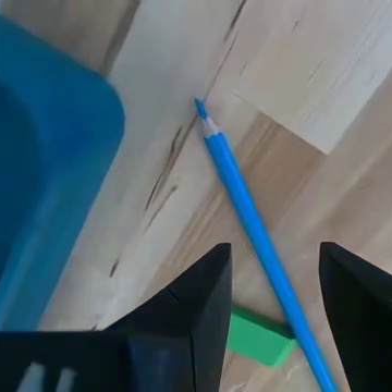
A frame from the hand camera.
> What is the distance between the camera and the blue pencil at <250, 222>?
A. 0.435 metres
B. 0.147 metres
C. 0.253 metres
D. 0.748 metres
B.
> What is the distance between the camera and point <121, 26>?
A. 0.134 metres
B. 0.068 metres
A.
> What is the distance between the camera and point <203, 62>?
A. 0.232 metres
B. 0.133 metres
B.
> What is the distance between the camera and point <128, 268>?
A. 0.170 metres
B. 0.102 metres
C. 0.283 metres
A.
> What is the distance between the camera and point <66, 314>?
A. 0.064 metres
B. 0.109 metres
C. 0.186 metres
C.
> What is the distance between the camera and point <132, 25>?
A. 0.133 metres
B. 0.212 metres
A.
